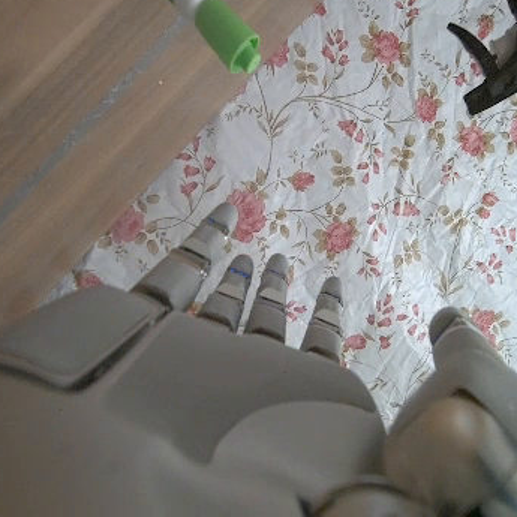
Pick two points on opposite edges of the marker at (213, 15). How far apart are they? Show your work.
Actual size ≈ 1.5 cm
Edges: (197, 29), (225, 5)
Size in the image = sqrt((225 - 197)^2 + (29 - 5)^2) = 37 px
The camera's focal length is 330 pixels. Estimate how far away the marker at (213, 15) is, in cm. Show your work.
Depth = focal length * actual size / size in the image = 330 * 1.5 / 37 = 13.4 cm
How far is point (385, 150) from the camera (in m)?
0.629
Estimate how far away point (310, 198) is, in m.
0.613
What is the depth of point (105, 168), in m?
0.387
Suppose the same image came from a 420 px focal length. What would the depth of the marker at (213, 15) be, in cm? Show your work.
Depth = focal length * actual size / size in the image = 420 * 1.5 / 37 = 17.0 cm
